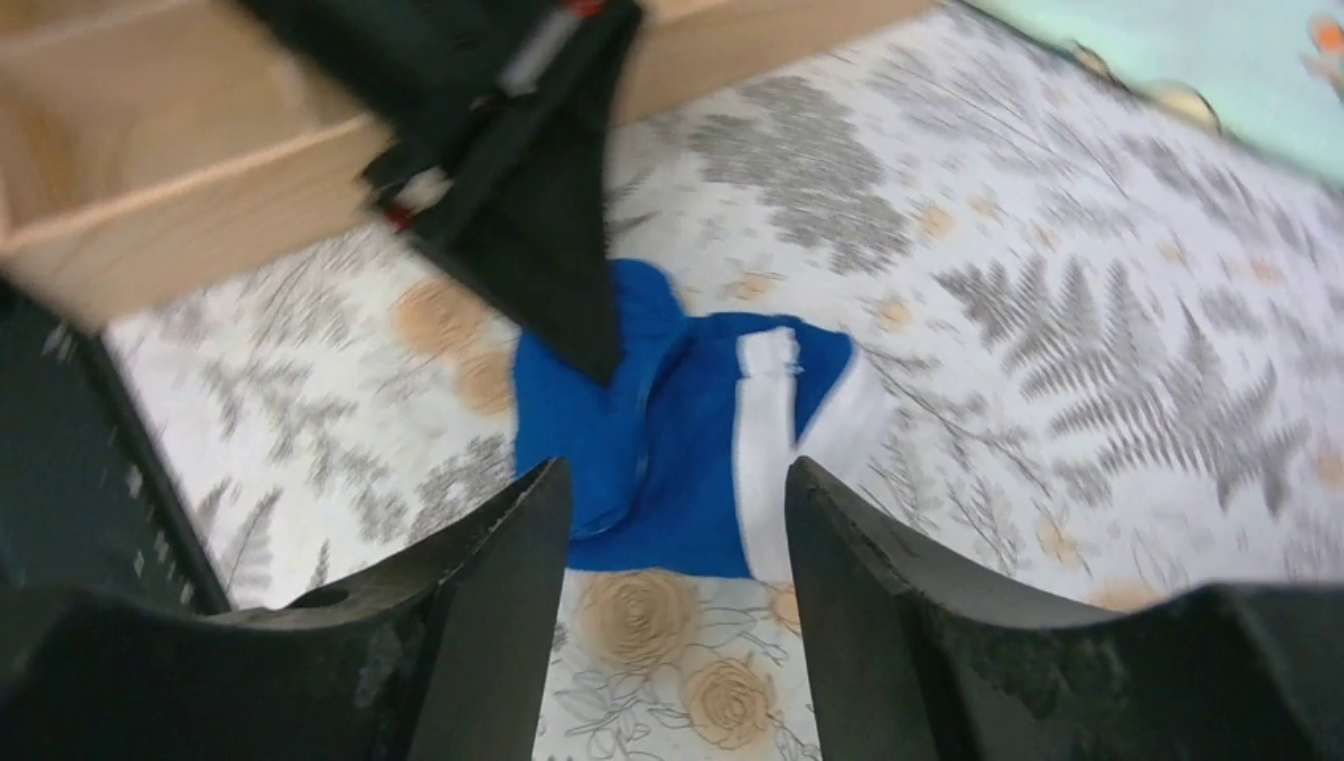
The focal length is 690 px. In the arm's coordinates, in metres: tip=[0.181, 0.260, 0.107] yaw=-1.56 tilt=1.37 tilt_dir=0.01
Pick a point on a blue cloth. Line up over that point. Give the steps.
Blue cloth: at (739, 392)
Where the gripper would land: (676, 573)
Offset right in the image ≈ 0.023 m
Offset up in the image ≈ 0.059 m
Image right, in the arm's axes = (cos(yaw), sin(yaw)) = (cos(-1.56), sin(-1.56)) = (0.011, -1.000)
Image up, in the arm's axes = (-sin(yaw), cos(yaw)) = (1.000, 0.011)
Move = offset right × image right + offset up × image up = 0.023 × (0.011, -1.000) + 0.059 × (1.000, 0.011) = (0.059, -0.022) m
Target = tip + move = (0.181, 0.260) + (0.059, -0.022) = (0.240, 0.238) m
Length of the move = √(0.059² + (-0.022)²) = 0.063 m
Lined up before moving (within 0.02 m)? 0.063 ≥ 0.02, so no
